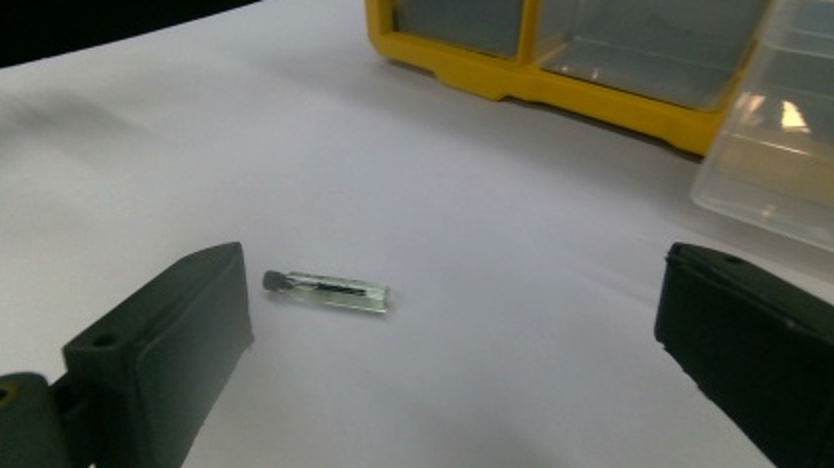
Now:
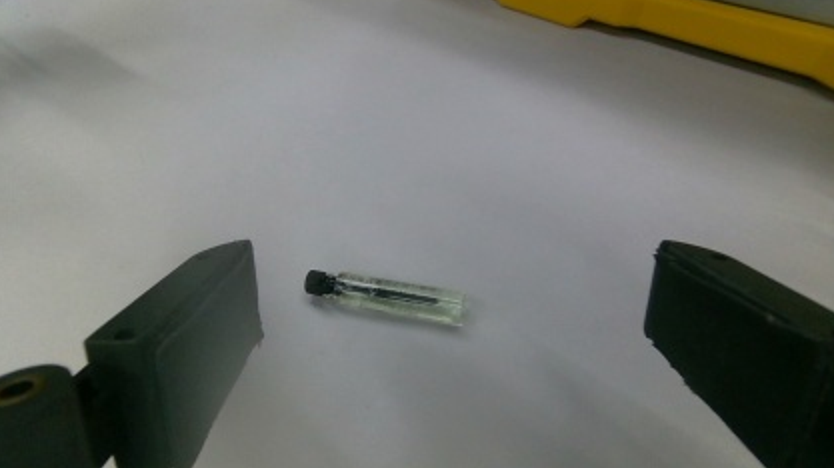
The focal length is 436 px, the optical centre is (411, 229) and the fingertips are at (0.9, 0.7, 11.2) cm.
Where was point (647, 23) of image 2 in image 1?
[548, 98]
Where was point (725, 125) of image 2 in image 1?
[603, 172]
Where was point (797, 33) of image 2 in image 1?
[648, 107]
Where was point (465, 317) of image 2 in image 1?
[387, 304]
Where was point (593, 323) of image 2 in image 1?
[491, 310]
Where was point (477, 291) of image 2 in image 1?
[399, 286]
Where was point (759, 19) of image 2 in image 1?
[624, 97]
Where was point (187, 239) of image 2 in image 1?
[171, 250]
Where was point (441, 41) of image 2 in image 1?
[391, 109]
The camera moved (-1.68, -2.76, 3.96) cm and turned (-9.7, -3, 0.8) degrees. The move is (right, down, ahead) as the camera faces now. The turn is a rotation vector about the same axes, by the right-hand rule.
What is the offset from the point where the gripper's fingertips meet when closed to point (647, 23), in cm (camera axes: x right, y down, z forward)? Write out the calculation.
Same point in image 1: (548, 98)
Lens distortion: small
Corrected for the turn = (548, 98) rotated by (9.7, 3, -0.8) degrees = (582, 7)
Parallax in x = 582 - 647 = -65 px
Pixels from centre = 582 - 411 = 171 px
Depth = (focal length * move right - pixels from centre * move ahead) / parallax = (436 * (-1.68) - 171 * 3.96) / (-65) = (-732.48 - 677.16) / (-65) = -1409.64 / (-65) = 21.7 cm
Right of the camera: about 11.9 cm
Down from the camera: about -10.4 cm
From the fingertips = (right, down, depth) - fingertips = (11.9, -10.4, 21.7) - (0.9, 0.7, 11.2) = (11.0, -11.1, 10.5) cm
Between the fingers? no
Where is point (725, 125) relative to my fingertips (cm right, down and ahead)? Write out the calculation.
Same point in image 1: (603, 172)
Lens distortion: small
Corrected for the turn = (603, 172) rotated by (9.7, 3, -0.8) degrees = (638, 89)
Parallax in x = 638 - 725 = -87 px
Pixels from centre = 638 - 411 = 227 px
Depth = (focal length * move right - pixels from centre * move ahead) / parallax = (436 * (-1.68) - 227 * 3.96) / (-87) = (-732.48 - 898.92) / (-87) = -1631.4 / (-87) = 18.8 cm
Right of the camera = (x - centre x) * depth / focal length = (725 - 411) * 18.8 / 436 = 13.5 cm
Down from the camera = (y - centre y) * depth / focal length = (125 - 229) * 18.8 / 436 = -4.5 cm
From the fingertips = (right, down, depth) - fingertips = (13.5, -4.5, 18.8) - (0.9, 0.7, 11.2) = (12.6, -5.2, 7.6) cm
Between the fingers? no
